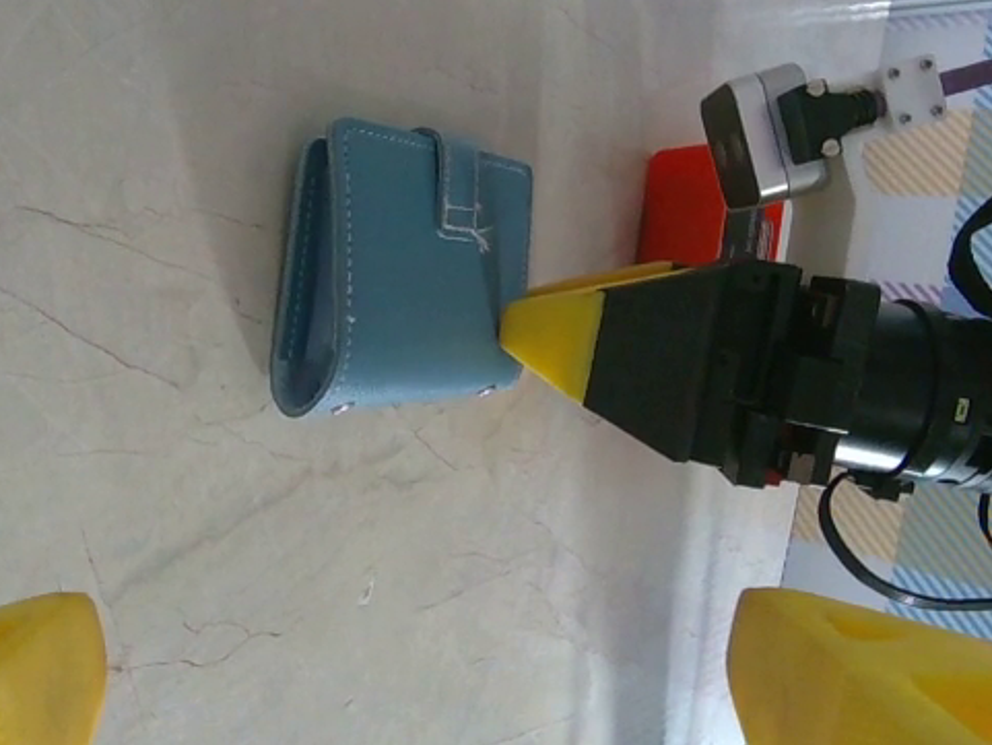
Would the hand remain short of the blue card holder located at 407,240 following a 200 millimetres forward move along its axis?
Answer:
No.
